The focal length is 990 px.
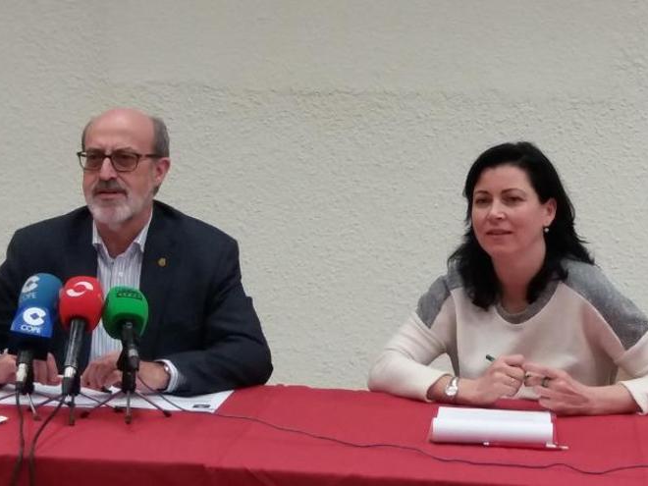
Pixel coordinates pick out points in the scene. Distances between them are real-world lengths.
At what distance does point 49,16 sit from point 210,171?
92 centimetres

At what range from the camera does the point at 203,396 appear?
2401 mm

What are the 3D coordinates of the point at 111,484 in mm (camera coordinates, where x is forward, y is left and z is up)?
(1840, 396, -450)

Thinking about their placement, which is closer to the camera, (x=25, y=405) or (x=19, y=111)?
(x=25, y=405)

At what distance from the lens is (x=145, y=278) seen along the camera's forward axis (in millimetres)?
2712

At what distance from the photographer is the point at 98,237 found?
2.78 metres

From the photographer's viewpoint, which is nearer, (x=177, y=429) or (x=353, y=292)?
(x=177, y=429)

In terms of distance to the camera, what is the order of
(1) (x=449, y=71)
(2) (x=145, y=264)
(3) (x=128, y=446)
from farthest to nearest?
1. (1) (x=449, y=71)
2. (2) (x=145, y=264)
3. (3) (x=128, y=446)

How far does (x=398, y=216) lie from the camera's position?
389 centimetres

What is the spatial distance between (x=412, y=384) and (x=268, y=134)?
5.66 ft

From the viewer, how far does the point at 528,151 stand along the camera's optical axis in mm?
2680

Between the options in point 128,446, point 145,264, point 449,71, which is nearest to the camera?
point 128,446

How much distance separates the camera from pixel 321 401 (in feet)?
7.80

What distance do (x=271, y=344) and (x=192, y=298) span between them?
1.34m

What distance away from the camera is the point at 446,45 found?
3843 mm

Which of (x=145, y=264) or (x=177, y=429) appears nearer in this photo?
(x=177, y=429)

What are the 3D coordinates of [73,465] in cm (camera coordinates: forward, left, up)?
(185, 47, -42)

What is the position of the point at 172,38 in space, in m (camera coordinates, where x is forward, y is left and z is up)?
(3.96, 0.61, 0.82)

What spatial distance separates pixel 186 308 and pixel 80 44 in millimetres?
1751

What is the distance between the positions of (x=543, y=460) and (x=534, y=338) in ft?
2.54

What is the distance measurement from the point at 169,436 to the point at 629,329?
122 centimetres

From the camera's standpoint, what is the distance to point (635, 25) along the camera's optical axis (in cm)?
374

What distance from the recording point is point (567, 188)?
3796 mm
